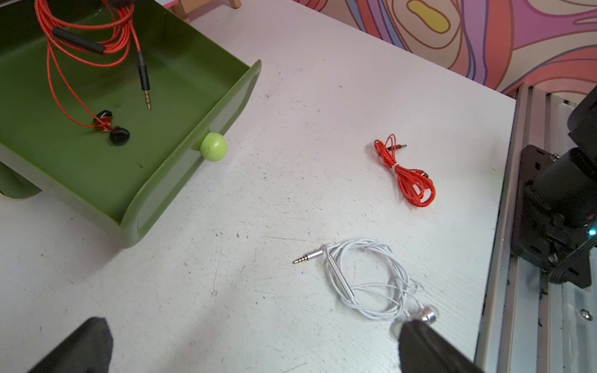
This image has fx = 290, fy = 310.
Can you tell if the white coil at pixel (367, 281) is more than 0.14 m away from the camera?
A: Yes
B: No
-> A
Checking: how far is the pulled-out green drawer at pixel (4, 98) from my camera right now?
A: 0.280 m
B: 0.135 m
C: 0.195 m
D: 0.402 m
-> C
Give the depth of the spot at pixel (435, 340) relative to the camera.
A: 0.474 m
B: 0.156 m
C: 0.272 m
D: 0.089 m
-> D
In this image, which is closer: the spot at pixel (10, 340) or the spot at pixel (213, 196)?
A: the spot at pixel (10, 340)
B: the spot at pixel (213, 196)
-> A
Tell me if the spot at pixel (268, 371) is nearer to the camera than 0.5 m.
A: Yes
B: No
-> A
Which sits closer to the camera, the spot at pixel (21, 159) or the spot at pixel (552, 153), in this frame?
A: the spot at pixel (21, 159)
B: the spot at pixel (552, 153)
-> A
the depth at the spot at pixel (537, 353)?
A: 0.400 m
B: 0.284 m
-> B
